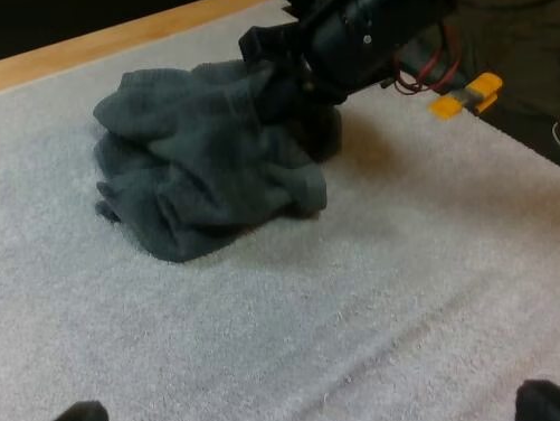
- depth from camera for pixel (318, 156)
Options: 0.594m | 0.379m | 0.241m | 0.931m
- 0.594m
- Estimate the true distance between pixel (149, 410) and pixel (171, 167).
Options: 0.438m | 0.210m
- 0.210m
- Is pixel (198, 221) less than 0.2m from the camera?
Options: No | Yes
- No
